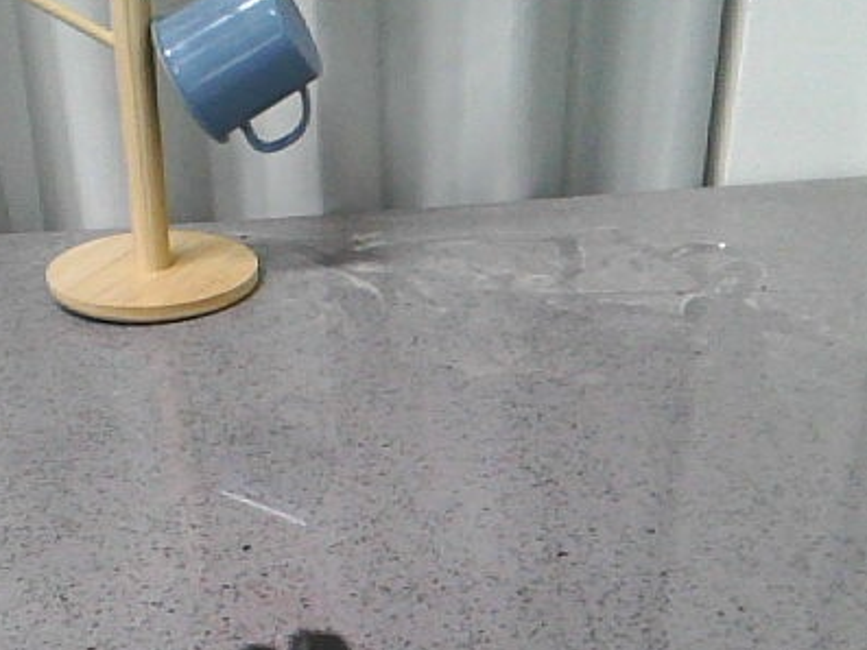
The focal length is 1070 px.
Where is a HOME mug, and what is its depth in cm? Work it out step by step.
Pixel: (236, 51)
Edge pixels: (186, 103), (309, 33)
Size in the image = √((309 - 186)² + (103 - 33)²) = 142 px
Actual size ≈ 7.8 cm
Depth = focal length · actual size / size in the image = 1070 · 7.8 / 142 = 58.8 cm
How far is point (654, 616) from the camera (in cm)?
34.0
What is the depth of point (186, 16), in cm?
55.5
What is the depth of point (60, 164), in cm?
76.5
